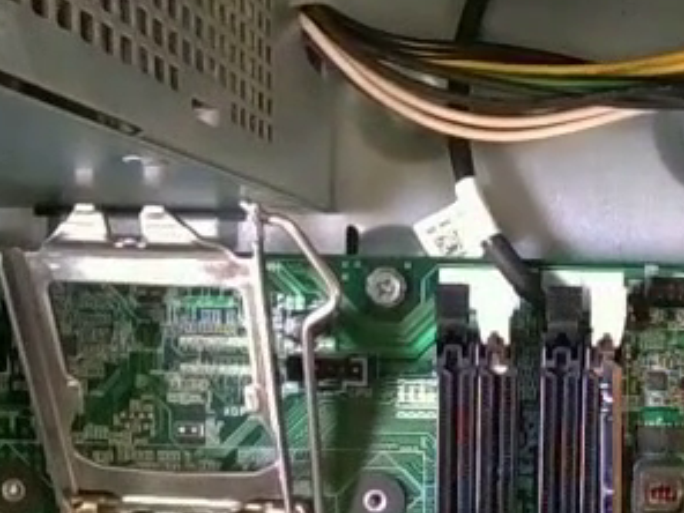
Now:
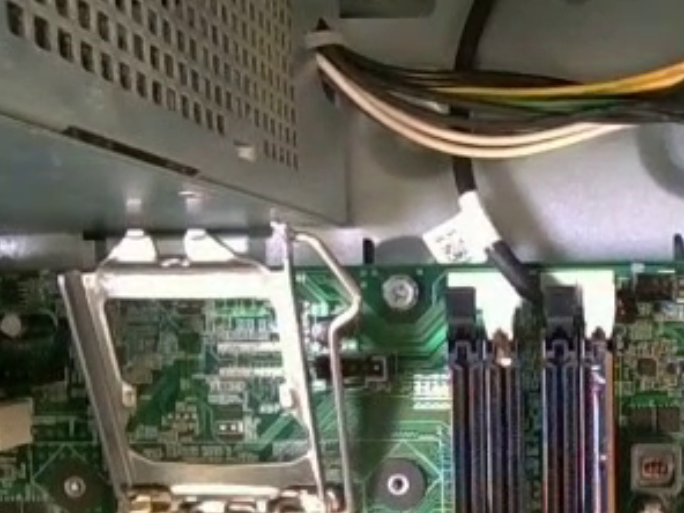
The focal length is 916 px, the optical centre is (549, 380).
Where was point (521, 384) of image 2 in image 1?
[516, 394]
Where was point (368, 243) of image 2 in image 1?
[352, 231]
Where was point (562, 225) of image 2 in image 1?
[569, 219]
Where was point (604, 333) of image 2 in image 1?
[612, 341]
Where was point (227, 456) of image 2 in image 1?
[185, 462]
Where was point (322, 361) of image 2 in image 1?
[295, 361]
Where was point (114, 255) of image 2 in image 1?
[60, 231]
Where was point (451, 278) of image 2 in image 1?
[443, 273]
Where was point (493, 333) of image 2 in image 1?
[487, 337]
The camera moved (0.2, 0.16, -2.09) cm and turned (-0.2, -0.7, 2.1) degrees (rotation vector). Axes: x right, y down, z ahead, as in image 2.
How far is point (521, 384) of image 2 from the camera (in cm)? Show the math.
Match in image 1: (516, 394)
Lens distortion: small
Without the rotation = (516, 394) rotated by (0.2, 0.7, -2.1) degrees = (528, 392)
Disparity in y = 392 - 384 = 8 px, too small to triangulate
Depth by eye ~ 20.2 cm
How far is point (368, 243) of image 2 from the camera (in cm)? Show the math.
Match in image 1: (352, 231)
Lens distortion: small
Without the rotation = (352, 231) rotated by (0.2, 0.7, -2.1) degrees = (358, 235)
Disparity in x = 358 - 368 = -10 px
Pixels from centre = 358 - 549 = -191 px
Depth = (focal length * move right - pixels from centre * move ahead) / disparity = (916 * 0.2 - (-191) * (-2.09)) / (-10) = (183.2 - 399.19) / (-10) = -215.99 / (-10) = 21.6 cm
